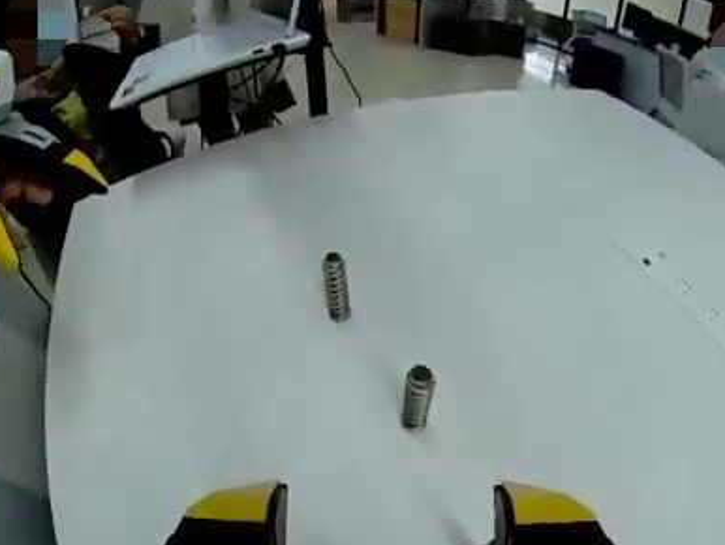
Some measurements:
the point at (710, 228)/the point at (188, 438) closer to camera: point at (188, 438)
direct distance the point at (100, 312)–the point at (378, 209) (centimeters): 30
camera distance difference the point at (378, 209) vs the point at (175, 318) (centimeters): 10
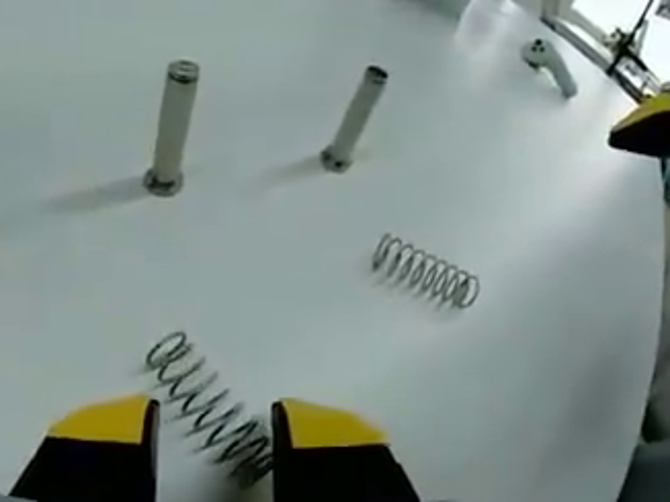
the point at (56, 48)/the small loose steel coil spring at pixel (203, 400) closer to camera: small loose steel coil spring at pixel (203, 400)
direct distance the point at (37, 95)–the small loose steel coil spring at pixel (203, 400) (centimeters): 18
camera distance difference the point at (181, 39) vs the point at (37, 95) (centimeters): 9
